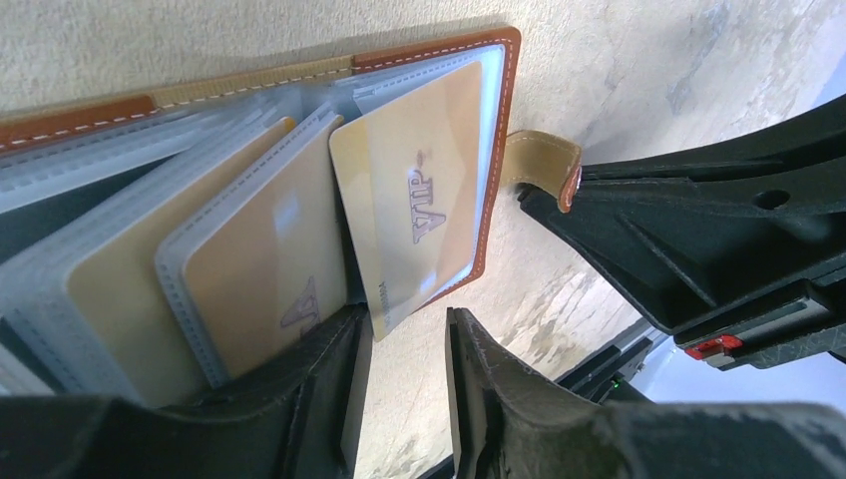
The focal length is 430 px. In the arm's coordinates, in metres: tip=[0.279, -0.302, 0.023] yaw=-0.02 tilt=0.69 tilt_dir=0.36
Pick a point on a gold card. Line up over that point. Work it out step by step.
Gold card: pixel (406, 149)
Where the gripper would land: (399, 306)
Gap right in the picture ≈ 0.002 m
Gap up in the picture ≈ 0.059 m
Picture right, in the arm's axes = (cos(yaw), sin(yaw)) = (cos(-0.02), sin(-0.02)) = (1.000, -0.020)
Picture up, in the arm's axes = (-sin(yaw), cos(yaw)) = (0.020, 1.000)
Move = gap right × picture right + gap up × picture up = 0.002 × (1.000, -0.020) + 0.059 × (0.020, 1.000) = (0.003, 0.059) m
Target = tip + move = (0.279, -0.302) + (0.003, 0.059) = (0.282, -0.243) m
Distance to move = √(0.003² + 0.059²) = 0.059 m
Already lined up (within 0.02 m)? 0.059 ≥ 0.02, so no
